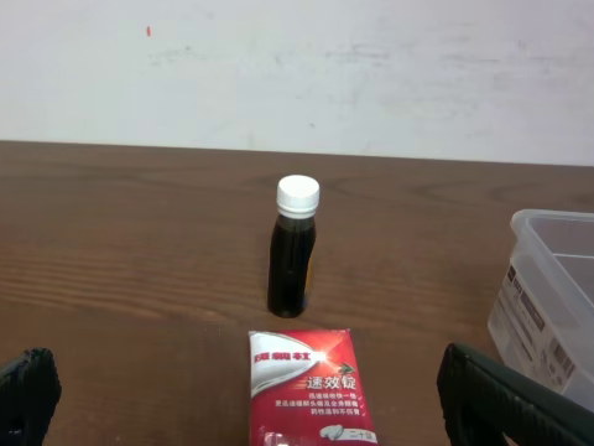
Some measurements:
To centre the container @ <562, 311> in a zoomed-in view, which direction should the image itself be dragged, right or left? left
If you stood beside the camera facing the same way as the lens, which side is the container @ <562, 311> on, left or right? right
